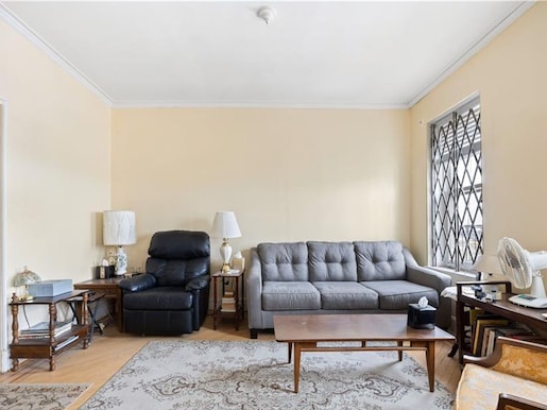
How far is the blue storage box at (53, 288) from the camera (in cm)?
245.9
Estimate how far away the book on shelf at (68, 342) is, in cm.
248.8
